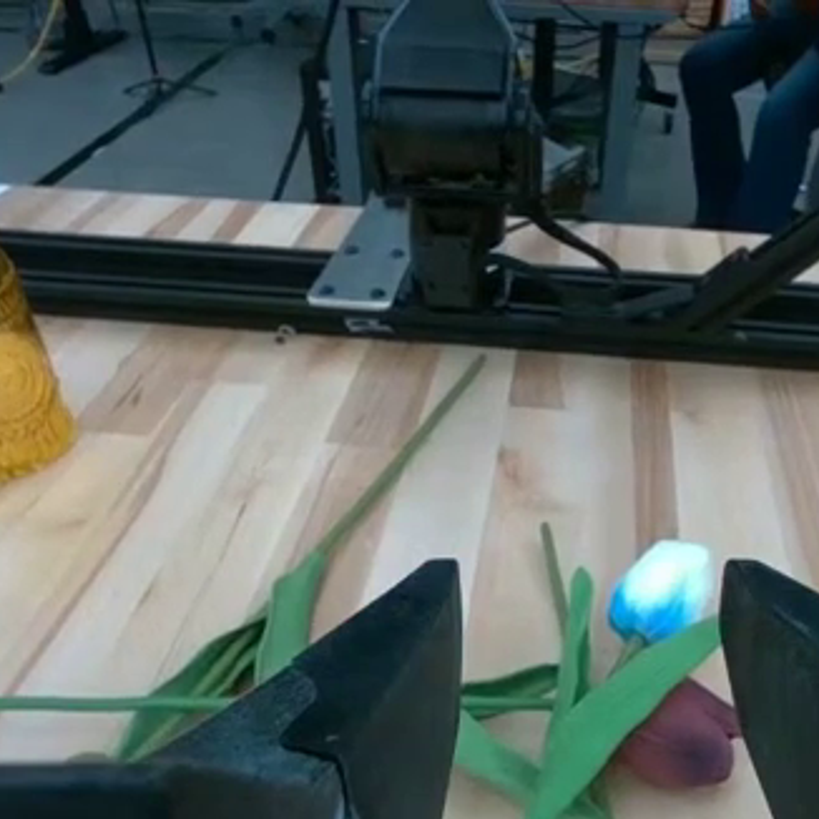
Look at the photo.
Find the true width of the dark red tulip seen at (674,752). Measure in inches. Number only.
1.2
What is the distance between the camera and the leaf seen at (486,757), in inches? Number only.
10.3
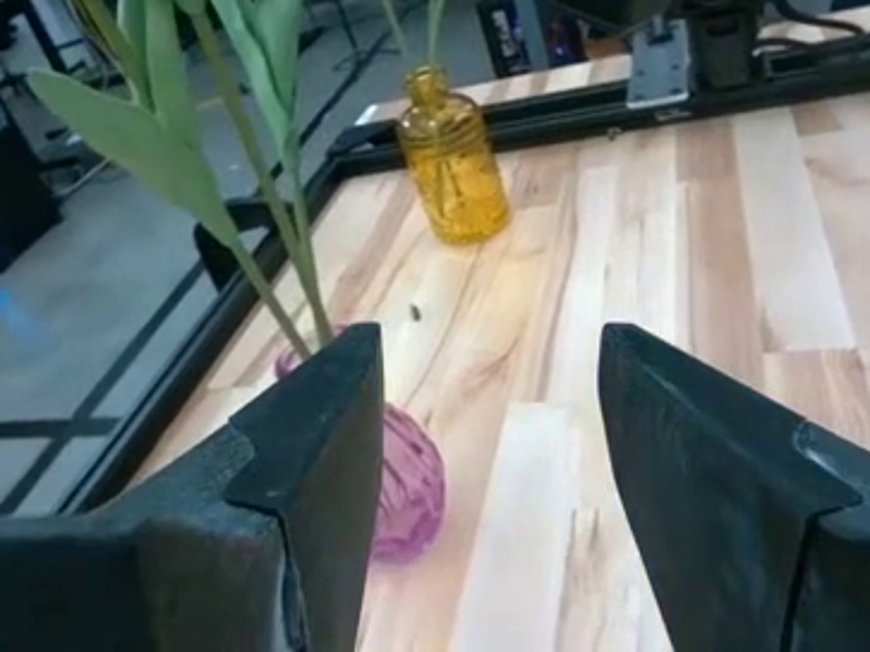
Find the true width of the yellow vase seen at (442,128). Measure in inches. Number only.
2.4
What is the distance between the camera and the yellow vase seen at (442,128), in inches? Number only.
22.0
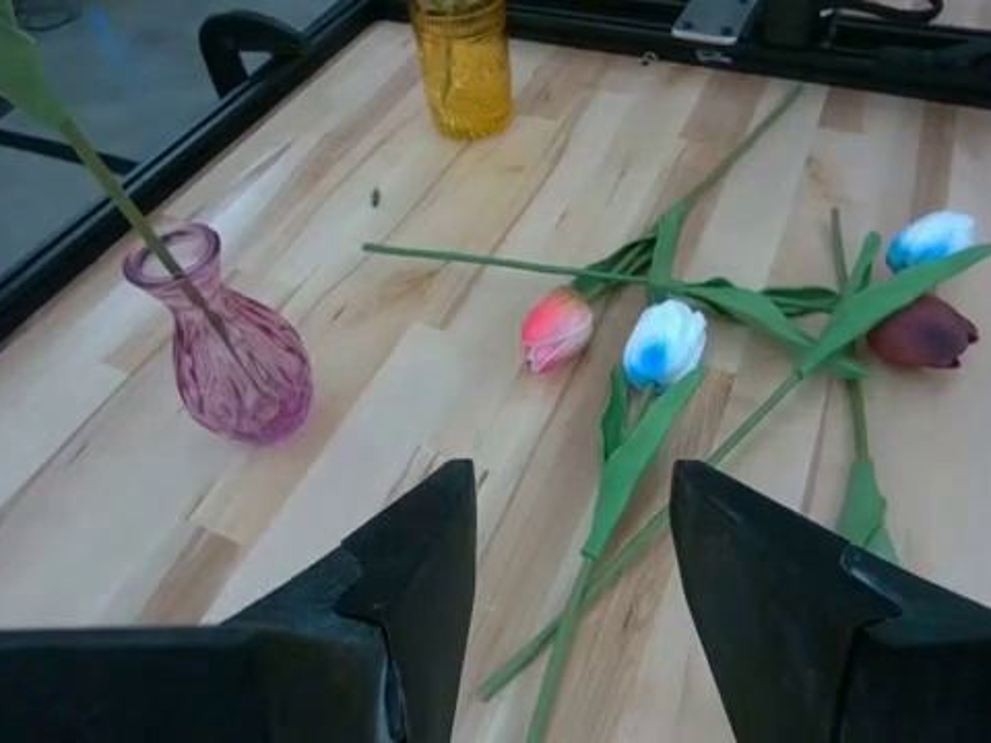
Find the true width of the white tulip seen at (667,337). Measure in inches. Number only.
1.5
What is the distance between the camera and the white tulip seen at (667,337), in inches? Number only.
12.6
